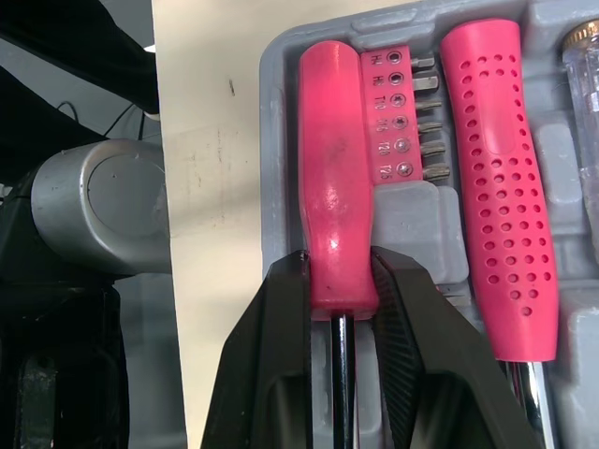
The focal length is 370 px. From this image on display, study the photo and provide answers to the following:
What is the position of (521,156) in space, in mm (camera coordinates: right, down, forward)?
(68, -22, 112)

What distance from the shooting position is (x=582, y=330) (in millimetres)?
98

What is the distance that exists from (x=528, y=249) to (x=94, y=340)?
10.12 inches

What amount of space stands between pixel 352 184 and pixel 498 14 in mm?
83

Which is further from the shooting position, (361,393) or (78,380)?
(78,380)

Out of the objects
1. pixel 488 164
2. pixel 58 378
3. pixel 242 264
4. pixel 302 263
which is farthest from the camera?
pixel 58 378

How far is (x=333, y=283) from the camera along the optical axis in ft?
0.292

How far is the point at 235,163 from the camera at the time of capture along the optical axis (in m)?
0.156

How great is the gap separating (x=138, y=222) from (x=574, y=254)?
0.843 ft

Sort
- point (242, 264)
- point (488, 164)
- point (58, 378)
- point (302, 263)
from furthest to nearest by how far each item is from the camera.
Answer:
1. point (58, 378)
2. point (242, 264)
3. point (488, 164)
4. point (302, 263)

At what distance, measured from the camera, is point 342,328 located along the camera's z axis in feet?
0.298

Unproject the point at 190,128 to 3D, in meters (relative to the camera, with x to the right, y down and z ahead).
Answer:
(-0.049, -0.044, 0.165)

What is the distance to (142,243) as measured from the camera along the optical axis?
0.882 feet

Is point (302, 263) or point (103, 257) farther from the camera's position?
point (103, 257)

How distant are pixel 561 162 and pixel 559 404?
0.072 meters

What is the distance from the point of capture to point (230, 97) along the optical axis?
0.527ft

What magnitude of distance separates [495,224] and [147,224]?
23.8cm

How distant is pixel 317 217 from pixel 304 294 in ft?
0.093

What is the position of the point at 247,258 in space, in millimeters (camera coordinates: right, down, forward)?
(-21, 13, 148)

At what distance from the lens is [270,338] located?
0.064m

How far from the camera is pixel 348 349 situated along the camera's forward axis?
0.296ft

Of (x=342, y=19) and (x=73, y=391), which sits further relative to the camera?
(x=73, y=391)

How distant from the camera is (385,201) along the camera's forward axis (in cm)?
11.7
